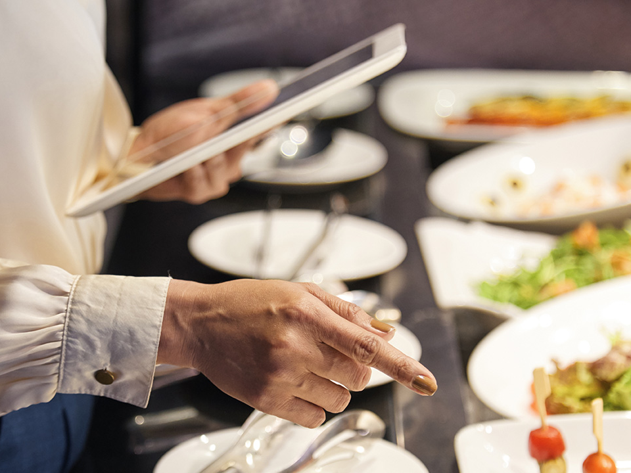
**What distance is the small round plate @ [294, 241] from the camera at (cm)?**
I'd estimate 87.4 cm.

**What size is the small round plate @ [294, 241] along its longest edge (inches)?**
That's around 7.8 in.

